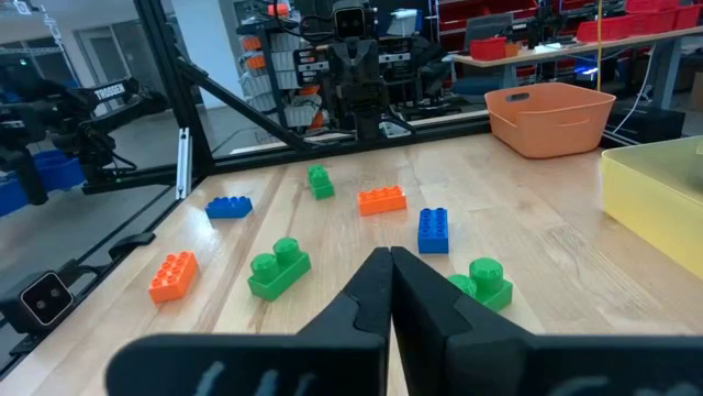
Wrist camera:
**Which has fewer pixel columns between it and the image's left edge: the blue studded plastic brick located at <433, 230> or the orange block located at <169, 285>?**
the orange block

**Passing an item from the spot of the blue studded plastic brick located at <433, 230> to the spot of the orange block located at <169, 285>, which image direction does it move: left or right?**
left

